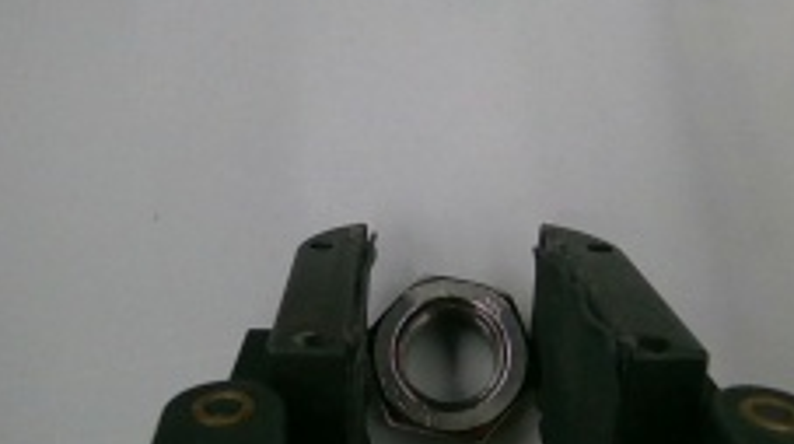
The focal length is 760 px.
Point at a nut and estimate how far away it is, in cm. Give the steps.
Position in the image: (442, 309)
Endpoints: (451, 281), (451, 435)
Size in the image = 435 - 281 = 154 px
Real size ≈ 1.9 cm
Distance = focal length · real size / size in the image = 760 · 1.9 / 154 = 9.4 cm
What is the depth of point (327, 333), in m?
0.072
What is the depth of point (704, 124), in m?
0.125
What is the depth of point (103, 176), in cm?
12.8
